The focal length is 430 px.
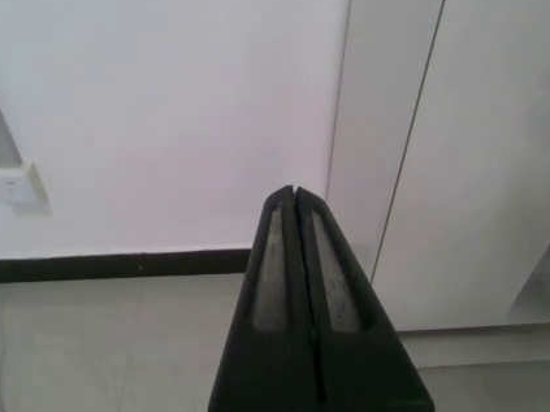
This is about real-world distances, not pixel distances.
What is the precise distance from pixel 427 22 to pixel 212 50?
0.32 metres

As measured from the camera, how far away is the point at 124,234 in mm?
756

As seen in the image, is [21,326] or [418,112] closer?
[418,112]

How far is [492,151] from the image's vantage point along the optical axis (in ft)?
1.46

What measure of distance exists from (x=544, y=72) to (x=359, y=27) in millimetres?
222

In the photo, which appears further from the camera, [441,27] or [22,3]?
[22,3]

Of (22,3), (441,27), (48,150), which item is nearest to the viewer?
(441,27)

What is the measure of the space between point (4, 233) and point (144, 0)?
0.47 m

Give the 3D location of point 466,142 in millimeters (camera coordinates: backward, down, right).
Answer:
(-432, -64, 191)

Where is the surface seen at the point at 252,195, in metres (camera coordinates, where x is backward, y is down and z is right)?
(-0.738, -0.017, -0.040)

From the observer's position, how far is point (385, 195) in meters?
0.48

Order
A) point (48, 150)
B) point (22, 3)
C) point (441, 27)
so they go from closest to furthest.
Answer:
point (441, 27)
point (22, 3)
point (48, 150)

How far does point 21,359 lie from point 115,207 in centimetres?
30.6

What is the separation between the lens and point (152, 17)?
1.824 ft

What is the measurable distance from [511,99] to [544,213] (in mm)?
186

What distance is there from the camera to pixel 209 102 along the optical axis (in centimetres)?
63.2

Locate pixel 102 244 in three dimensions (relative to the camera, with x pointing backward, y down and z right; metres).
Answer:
(-0.761, 0.072, -0.319)

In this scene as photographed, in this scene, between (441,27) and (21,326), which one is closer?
(441,27)

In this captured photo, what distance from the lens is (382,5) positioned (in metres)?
0.46

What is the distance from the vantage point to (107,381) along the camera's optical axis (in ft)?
2.22

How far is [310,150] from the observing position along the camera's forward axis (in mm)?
699

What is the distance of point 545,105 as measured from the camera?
41.8 cm

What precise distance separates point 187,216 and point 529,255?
53.1cm
